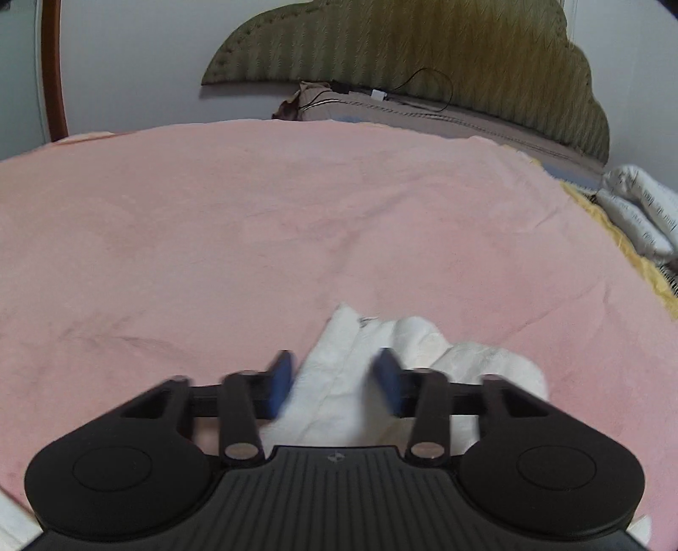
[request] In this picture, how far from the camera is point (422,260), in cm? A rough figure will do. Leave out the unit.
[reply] 24
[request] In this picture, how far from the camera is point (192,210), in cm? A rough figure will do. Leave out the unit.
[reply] 25
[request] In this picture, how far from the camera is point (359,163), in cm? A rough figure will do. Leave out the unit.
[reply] 35
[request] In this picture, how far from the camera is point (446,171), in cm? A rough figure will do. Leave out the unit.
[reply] 38
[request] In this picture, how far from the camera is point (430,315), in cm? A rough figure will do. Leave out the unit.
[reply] 19
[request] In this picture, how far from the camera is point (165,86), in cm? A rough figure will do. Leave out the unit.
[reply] 98
